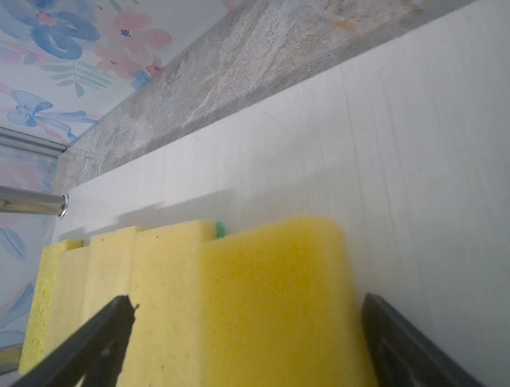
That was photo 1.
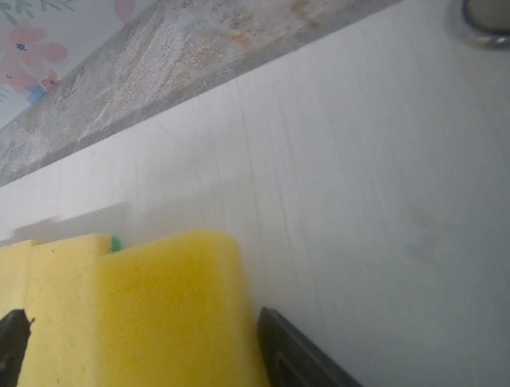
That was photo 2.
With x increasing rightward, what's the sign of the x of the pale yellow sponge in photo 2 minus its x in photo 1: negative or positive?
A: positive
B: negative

B

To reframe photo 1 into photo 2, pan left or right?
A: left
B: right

B

